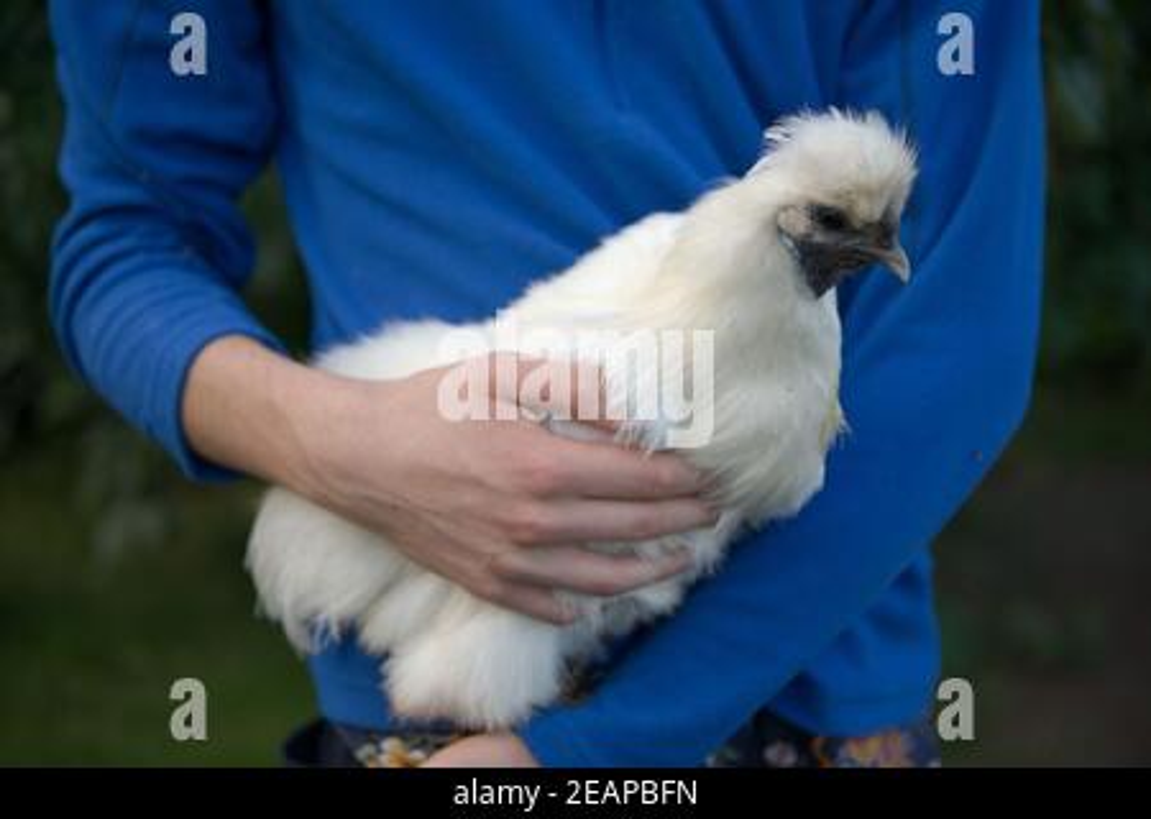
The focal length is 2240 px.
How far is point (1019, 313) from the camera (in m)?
0.957
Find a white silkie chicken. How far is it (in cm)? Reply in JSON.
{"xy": [750, 403], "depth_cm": 94.3}
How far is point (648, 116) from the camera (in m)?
0.993
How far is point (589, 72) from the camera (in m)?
0.990
